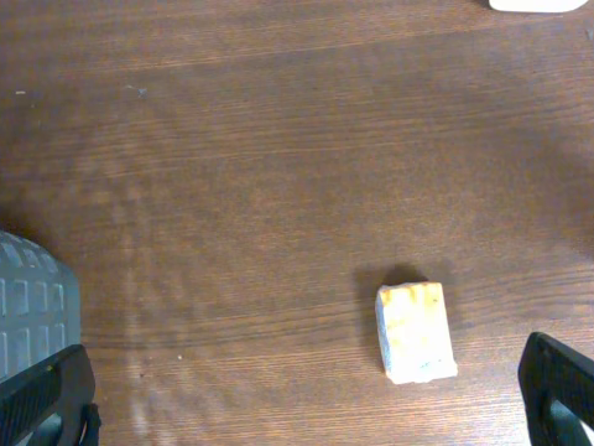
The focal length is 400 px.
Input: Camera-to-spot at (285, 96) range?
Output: 39.2 cm
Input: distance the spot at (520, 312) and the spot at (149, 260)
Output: 33.3 cm
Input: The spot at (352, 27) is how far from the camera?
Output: 40.0 cm
